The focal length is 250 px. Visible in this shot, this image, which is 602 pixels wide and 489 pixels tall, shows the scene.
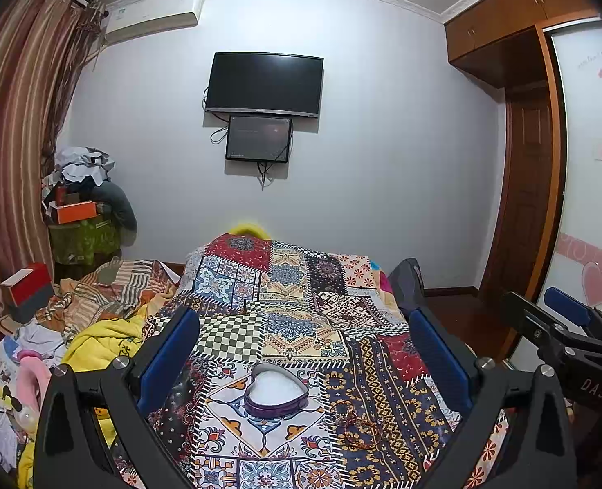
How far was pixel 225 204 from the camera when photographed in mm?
1594

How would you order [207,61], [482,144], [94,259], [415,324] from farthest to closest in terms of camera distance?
[482,144] → [207,61] → [94,259] → [415,324]

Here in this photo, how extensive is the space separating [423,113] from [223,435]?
6.643 feet

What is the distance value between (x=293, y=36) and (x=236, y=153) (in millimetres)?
936

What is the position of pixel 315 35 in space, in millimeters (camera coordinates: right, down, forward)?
(95, -1441, 1288)

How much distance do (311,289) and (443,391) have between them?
0.79 m

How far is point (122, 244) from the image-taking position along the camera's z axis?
1581mm

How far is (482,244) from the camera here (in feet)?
6.18

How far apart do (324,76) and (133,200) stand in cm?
158.6

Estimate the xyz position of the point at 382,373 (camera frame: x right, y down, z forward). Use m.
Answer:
(0.158, 0.252, 0.425)

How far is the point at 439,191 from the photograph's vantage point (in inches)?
66.84

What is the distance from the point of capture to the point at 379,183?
5.396 ft

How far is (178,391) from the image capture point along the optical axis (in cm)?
33.3

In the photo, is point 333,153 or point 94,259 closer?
point 94,259

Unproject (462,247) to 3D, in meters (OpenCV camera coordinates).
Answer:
(1.410, 0.032, 1.869)

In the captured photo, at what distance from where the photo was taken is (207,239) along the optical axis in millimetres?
1655

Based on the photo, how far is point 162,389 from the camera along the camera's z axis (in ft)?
0.23

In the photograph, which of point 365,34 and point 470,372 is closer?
point 470,372

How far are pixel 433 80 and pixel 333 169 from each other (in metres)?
1.12

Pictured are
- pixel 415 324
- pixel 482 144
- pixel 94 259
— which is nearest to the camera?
pixel 415 324

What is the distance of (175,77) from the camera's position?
4.219 feet

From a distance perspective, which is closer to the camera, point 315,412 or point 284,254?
point 315,412

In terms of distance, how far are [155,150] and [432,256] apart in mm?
2240
